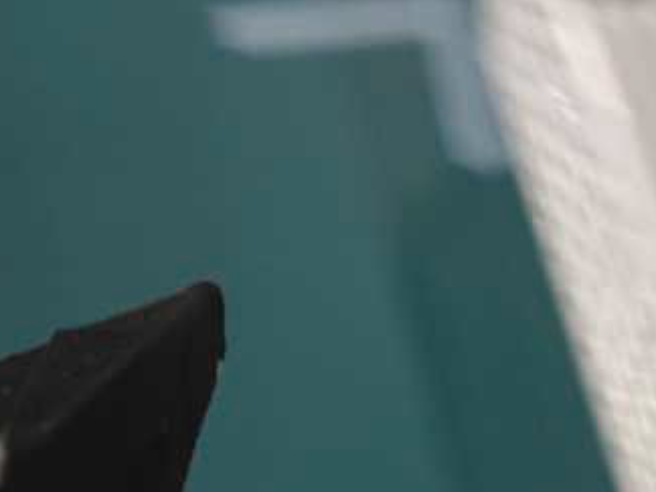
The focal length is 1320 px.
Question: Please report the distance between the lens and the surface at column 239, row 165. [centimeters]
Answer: 43.1 centimeters.

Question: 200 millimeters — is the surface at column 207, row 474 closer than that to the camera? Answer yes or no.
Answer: No.

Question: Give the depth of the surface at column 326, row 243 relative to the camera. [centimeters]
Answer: 41.8 centimeters.

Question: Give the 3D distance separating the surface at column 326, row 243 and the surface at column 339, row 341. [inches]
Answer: 1.3 inches.

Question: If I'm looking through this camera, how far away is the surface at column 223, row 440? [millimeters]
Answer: 388 millimeters.

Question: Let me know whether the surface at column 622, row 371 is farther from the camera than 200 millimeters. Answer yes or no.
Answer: Yes.

